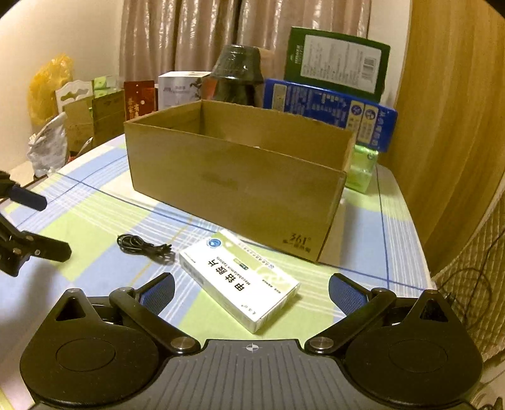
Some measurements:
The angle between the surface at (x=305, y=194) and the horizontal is 90 deg.
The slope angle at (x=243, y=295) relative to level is 1 deg.
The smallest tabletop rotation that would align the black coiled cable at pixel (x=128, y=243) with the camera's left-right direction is 8 deg.
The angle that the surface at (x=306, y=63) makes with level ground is 90 deg.
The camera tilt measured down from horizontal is 34 deg.
